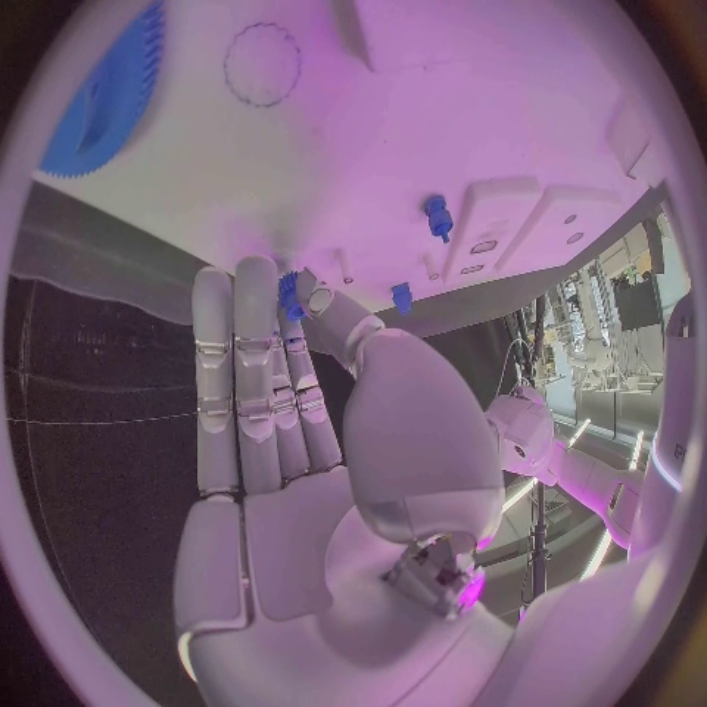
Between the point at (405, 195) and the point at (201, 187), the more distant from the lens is the point at (405, 195).
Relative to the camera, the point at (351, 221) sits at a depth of 10.8 cm.
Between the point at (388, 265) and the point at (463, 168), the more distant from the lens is the point at (388, 265).
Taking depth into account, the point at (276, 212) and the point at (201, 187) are 3.9 cm apart.
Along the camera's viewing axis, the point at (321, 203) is 9.2 cm out.
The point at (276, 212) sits 9.0 cm from the camera.
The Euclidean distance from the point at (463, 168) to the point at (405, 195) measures 3.4 cm.
